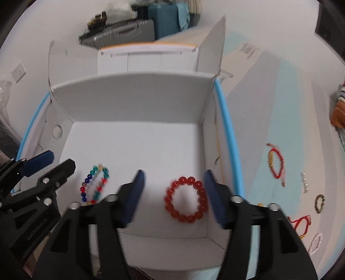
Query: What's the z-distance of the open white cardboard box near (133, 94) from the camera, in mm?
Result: 212 mm.
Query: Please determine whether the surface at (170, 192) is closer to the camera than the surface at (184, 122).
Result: Yes.
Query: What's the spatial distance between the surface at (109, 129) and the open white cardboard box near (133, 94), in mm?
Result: 103 mm.
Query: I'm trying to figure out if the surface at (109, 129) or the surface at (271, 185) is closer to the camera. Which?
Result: The surface at (271, 185).
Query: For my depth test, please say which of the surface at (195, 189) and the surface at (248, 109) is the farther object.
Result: The surface at (248, 109).
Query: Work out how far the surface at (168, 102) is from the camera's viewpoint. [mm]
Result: 228 mm.
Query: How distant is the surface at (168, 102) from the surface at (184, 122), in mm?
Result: 61 mm.
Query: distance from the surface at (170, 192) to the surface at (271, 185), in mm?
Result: 202 mm.
